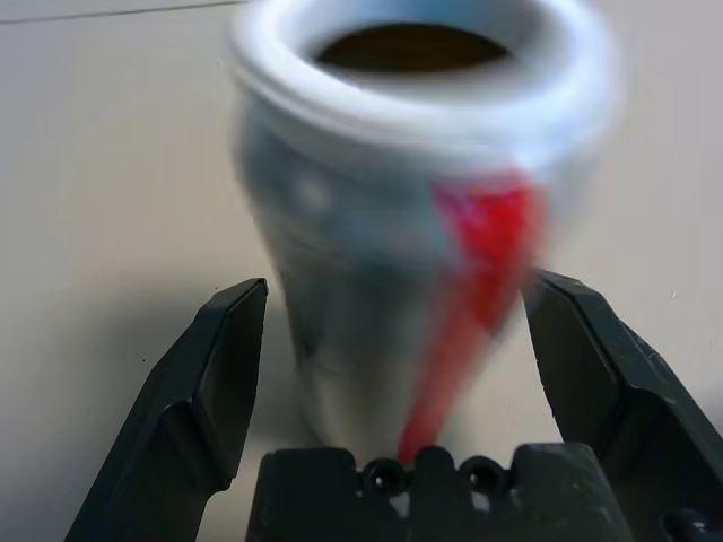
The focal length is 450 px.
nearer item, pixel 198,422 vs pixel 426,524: Pixel 426,524.
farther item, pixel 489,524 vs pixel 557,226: Pixel 557,226.
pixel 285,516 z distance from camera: 57 millimeters.
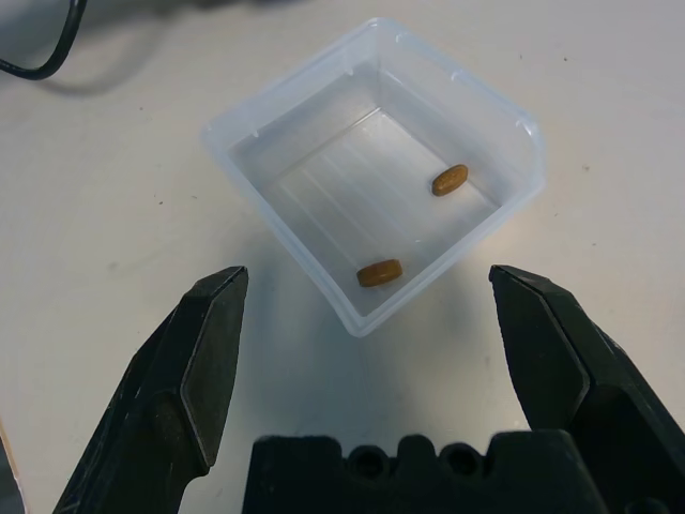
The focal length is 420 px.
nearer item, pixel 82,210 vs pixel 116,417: Pixel 116,417.
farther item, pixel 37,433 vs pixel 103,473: Pixel 37,433.
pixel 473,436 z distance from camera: 140 millimeters.
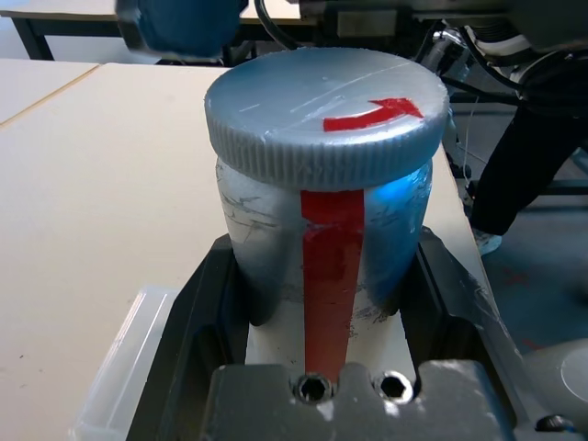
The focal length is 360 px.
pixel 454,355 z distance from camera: 80 millimeters.
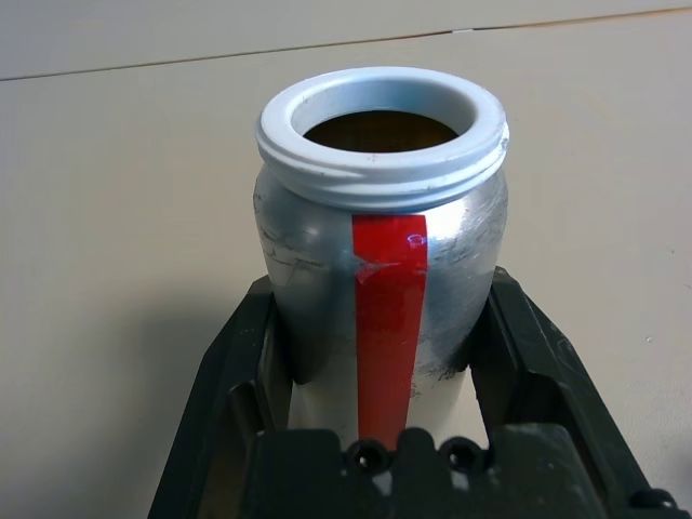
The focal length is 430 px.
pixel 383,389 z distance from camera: 94 millimeters.
